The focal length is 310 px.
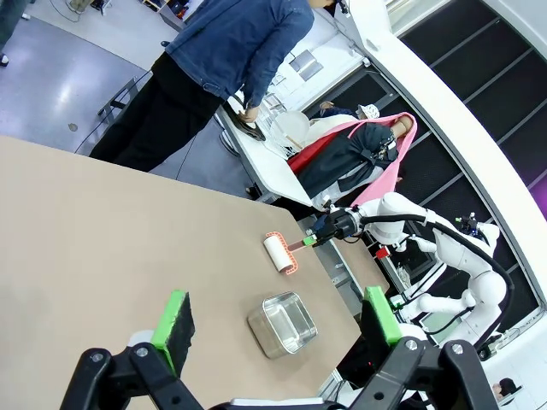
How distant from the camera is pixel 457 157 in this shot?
3.652 metres

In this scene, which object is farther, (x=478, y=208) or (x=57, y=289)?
(x=478, y=208)

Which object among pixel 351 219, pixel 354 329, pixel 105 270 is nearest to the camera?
pixel 105 270

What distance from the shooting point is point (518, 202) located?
313.8 cm

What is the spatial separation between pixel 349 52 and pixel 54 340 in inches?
212.23

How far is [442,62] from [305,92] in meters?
2.333

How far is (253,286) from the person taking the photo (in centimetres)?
71.3

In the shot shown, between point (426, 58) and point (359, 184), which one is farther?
point (426, 58)

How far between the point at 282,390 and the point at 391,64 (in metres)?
4.769

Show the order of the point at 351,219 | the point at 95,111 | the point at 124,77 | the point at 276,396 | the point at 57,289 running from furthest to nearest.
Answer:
the point at 124,77, the point at 95,111, the point at 351,219, the point at 276,396, the point at 57,289

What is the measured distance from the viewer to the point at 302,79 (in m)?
5.004

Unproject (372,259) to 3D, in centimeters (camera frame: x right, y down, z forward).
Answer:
(91.6, 45.7, 274.7)

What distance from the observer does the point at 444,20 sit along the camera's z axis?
12.089 ft

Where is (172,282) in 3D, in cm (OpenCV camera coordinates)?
(-17.4, 12.6, 50.8)

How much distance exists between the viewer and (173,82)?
107.4 centimetres

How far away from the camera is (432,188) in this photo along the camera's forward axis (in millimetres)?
3965

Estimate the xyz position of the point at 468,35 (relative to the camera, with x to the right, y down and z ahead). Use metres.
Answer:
(2.944, -2.621, 3.474)

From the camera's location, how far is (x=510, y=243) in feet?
10.762

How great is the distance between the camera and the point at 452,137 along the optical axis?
3.652 meters

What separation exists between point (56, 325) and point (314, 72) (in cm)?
531.4

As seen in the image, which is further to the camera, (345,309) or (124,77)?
(124,77)

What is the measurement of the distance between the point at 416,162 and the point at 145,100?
3.910 m

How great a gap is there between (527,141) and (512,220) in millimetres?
1098
